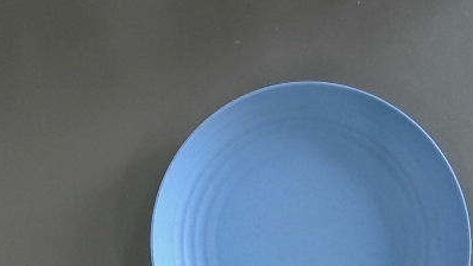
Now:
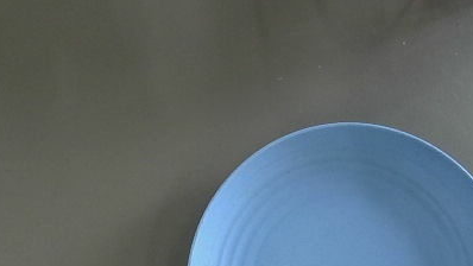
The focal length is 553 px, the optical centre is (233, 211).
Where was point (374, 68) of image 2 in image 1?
[330, 28]
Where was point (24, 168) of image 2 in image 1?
out of view
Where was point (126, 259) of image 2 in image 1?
[95, 221]
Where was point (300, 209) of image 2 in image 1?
[260, 167]
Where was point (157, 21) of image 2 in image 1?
out of view
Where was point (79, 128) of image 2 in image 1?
[44, 97]
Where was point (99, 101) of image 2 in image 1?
[62, 70]
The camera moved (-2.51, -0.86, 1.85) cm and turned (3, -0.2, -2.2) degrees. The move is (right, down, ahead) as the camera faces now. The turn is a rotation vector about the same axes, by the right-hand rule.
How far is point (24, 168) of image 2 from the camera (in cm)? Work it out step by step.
Match in image 1: out of view, so can't triangulate
Depth ~ 37.8 cm
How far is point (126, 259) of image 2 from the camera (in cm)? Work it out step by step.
Match in image 1: (95, 221)
Lens distortion: small
Corrected for the turn = (95, 221) rotated by (-3, 0.2, 2.2) degrees = (96, 245)
Shift in x = 96 - 126 = -30 px
Pixels from centre = 96 - 233 = -137 px
Depth = (focal length * move right - pixels from centre * move ahead) / shift = (553 * (-2.51) - (-137) * 1.85) / (-30) = (-1388.03 - (-253.45)) / (-30) = -1134.58 / (-30) = 37.8 cm
